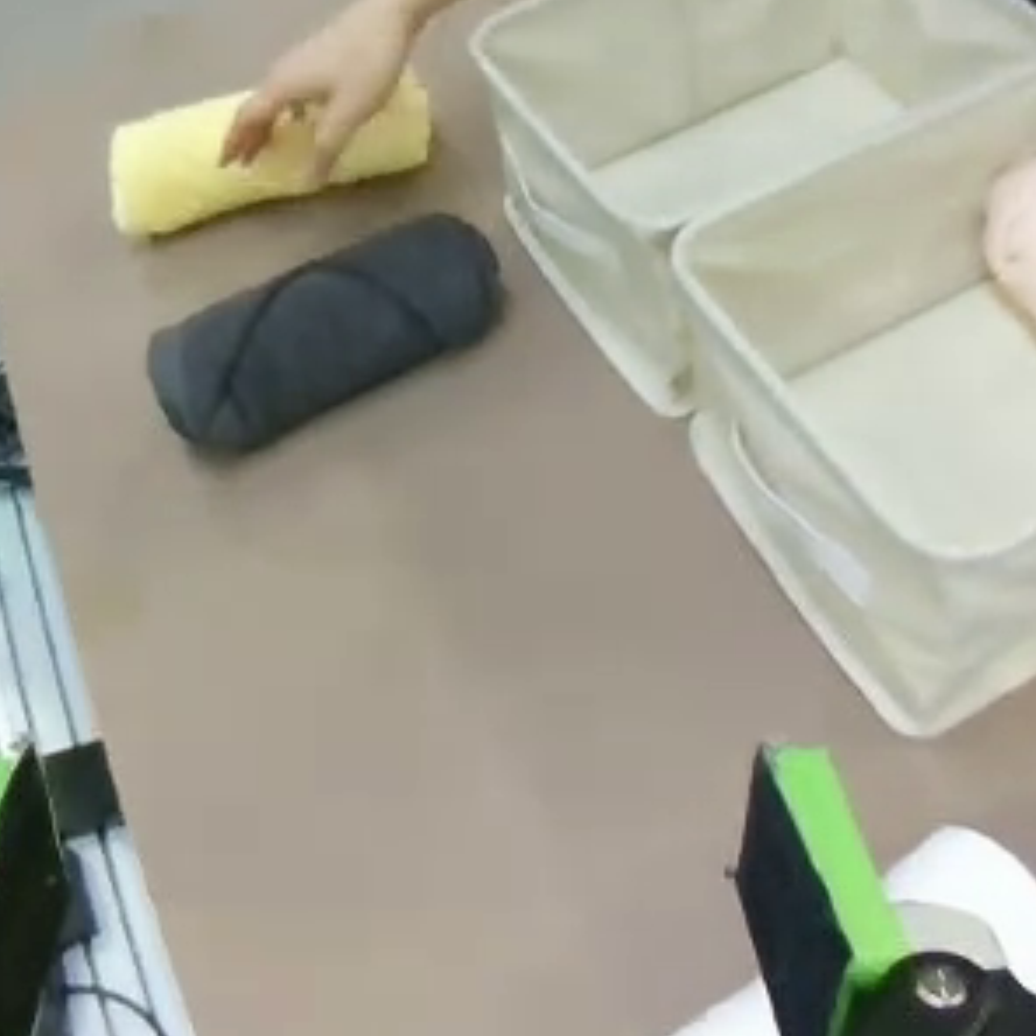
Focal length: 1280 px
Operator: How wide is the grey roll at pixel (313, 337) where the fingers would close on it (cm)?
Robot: about 7.8 centimetres
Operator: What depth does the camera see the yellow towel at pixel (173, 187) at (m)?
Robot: about 0.856 metres
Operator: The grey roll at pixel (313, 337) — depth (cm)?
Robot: about 71.4 centimetres
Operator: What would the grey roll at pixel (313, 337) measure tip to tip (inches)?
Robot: about 8.2 inches
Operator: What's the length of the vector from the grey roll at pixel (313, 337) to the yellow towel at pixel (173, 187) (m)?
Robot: about 0.211 metres
